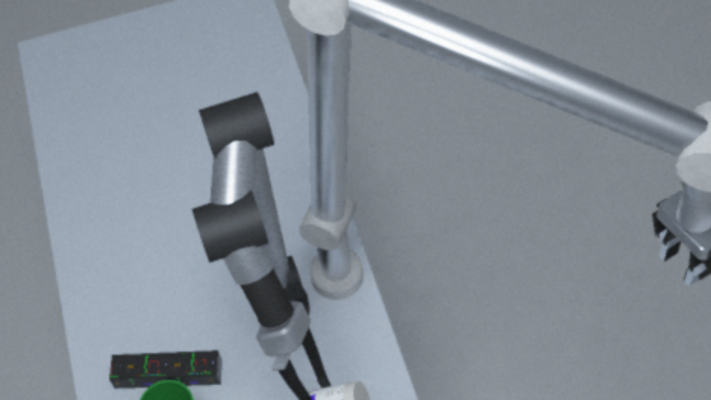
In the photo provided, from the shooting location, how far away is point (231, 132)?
4.159 feet

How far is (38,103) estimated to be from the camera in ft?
6.81

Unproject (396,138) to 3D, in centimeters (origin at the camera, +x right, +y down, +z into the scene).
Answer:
(11.7, -17.5, 297.6)

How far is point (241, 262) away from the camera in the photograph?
127.1 cm

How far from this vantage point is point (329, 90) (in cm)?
132.5

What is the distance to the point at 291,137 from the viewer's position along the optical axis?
1988 millimetres

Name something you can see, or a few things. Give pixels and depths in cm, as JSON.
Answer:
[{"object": "box", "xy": [166, 368], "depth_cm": 169.1}]

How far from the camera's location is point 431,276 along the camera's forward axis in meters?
2.72

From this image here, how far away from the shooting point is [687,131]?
1.16 meters

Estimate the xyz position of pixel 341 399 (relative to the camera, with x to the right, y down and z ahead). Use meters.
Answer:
(-0.018, 0.261, 1.351)

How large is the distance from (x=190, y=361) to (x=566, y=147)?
155.2 centimetres

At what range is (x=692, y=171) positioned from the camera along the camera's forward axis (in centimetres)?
117.0

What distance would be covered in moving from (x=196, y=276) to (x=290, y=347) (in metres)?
0.57
